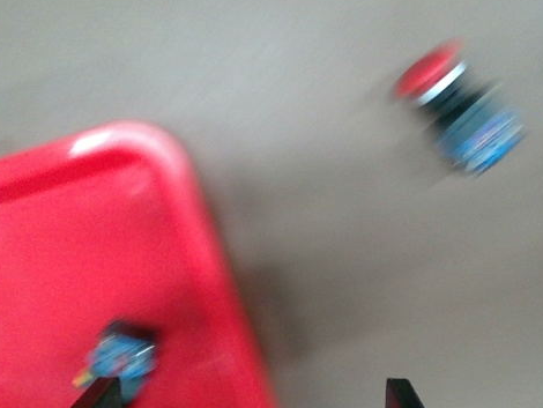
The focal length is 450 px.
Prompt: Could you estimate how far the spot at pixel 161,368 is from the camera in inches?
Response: 12.0in.

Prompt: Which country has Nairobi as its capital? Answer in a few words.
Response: Kenya

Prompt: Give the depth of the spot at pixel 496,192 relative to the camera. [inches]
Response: 12.3in.

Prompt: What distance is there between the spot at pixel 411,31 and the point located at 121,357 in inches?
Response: 10.9in.

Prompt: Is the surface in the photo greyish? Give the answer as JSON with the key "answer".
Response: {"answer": "yes"}

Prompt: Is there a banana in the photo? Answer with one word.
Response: No

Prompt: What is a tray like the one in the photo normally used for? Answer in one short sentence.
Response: It is used for holding or carrying things.

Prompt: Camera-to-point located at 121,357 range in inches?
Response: 10.9in.

